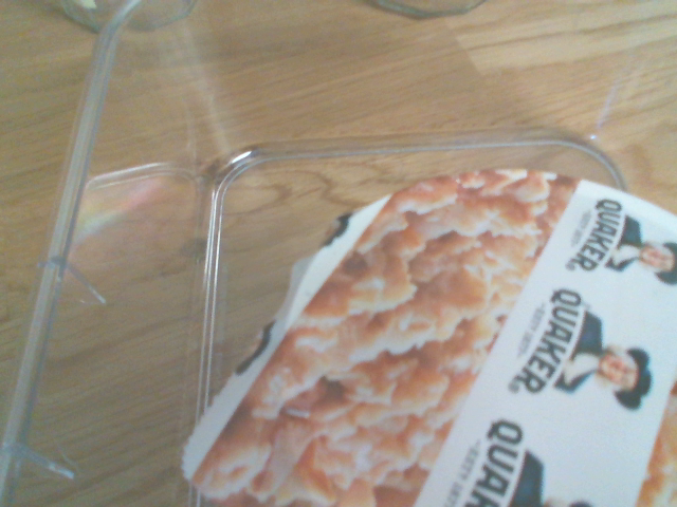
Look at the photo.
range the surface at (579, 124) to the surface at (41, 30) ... 25.6cm
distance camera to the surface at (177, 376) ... 21.8cm
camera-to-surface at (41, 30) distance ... 31.5cm
